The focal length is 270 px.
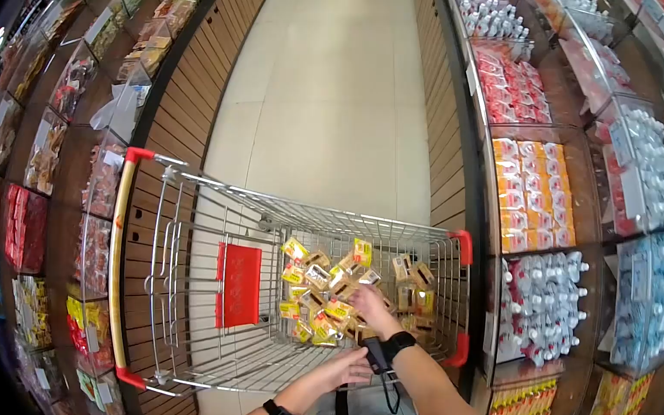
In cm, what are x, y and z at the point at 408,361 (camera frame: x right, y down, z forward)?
(11.8, 26.6, 38.3)

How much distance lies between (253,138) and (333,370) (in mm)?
1340

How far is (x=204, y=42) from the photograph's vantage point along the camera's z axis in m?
1.163

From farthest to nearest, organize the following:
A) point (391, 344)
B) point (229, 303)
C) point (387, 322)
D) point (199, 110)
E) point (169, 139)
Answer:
point (199, 110)
point (169, 139)
point (229, 303)
point (387, 322)
point (391, 344)

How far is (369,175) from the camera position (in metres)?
1.377

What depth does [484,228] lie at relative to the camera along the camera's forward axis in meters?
0.628

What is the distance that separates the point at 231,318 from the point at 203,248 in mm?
848

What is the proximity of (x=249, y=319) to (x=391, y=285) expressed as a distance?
44.5cm

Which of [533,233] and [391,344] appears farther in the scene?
[533,233]

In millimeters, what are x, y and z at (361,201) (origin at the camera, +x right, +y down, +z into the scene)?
(151, -33, 1334)

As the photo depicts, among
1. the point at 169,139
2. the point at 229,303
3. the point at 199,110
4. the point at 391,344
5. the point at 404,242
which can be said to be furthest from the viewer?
the point at 199,110

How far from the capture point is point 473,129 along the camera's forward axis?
0.691 m

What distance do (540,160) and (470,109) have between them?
0.271 m

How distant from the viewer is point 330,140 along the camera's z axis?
1447 millimetres

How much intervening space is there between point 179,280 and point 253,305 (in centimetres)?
79.8

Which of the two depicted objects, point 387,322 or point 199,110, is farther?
point 199,110

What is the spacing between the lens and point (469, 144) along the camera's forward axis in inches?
28.03

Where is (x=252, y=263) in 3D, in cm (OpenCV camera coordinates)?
(-21.9, 15.6, 69.6)

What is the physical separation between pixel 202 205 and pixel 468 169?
1324mm

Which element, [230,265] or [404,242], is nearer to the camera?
[230,265]

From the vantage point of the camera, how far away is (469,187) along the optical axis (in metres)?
0.711

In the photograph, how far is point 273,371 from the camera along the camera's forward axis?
0.558 metres

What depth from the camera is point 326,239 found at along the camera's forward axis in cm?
89.0
